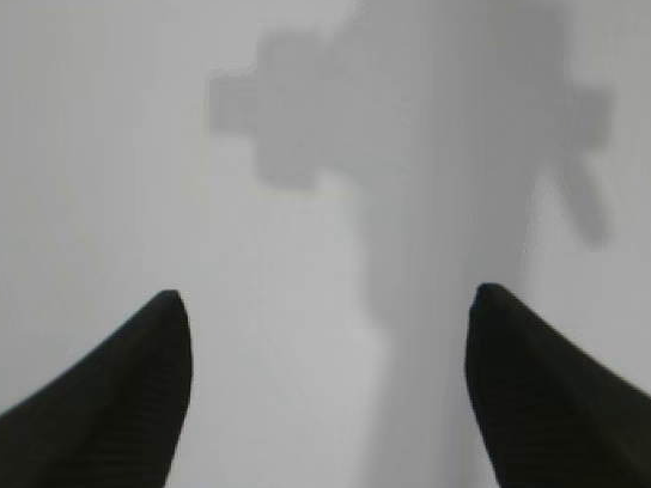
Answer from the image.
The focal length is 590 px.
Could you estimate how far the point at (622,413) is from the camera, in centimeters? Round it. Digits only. 7
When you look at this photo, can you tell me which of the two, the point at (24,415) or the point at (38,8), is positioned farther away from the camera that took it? point at (38,8)
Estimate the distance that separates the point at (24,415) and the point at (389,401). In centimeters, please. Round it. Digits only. 17
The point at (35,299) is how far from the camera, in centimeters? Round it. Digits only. 24
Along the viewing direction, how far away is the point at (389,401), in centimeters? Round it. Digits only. 23
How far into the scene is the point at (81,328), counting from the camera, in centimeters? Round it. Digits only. 24
